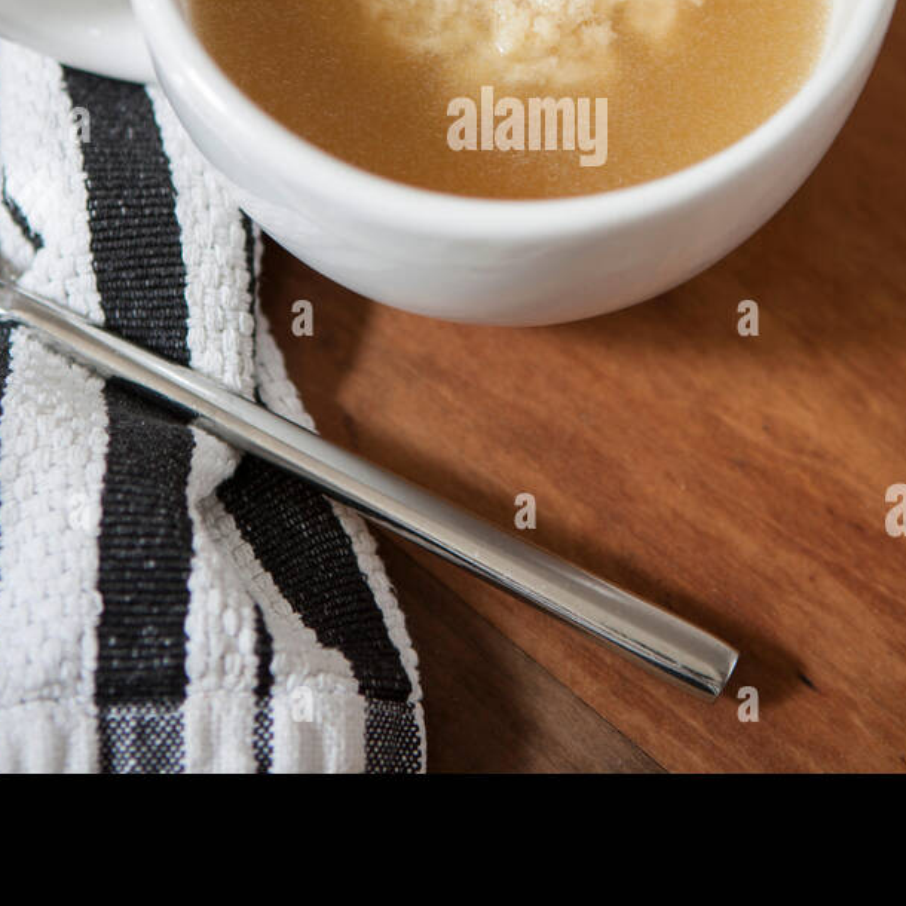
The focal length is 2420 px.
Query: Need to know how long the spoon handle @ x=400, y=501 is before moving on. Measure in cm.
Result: 11.8
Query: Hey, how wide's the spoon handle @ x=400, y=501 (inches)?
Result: 0.3
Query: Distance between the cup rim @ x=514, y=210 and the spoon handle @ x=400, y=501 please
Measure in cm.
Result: 5.9
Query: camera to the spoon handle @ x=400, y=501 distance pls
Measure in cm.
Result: 34.9
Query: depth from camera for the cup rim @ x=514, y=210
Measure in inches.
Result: 12.3
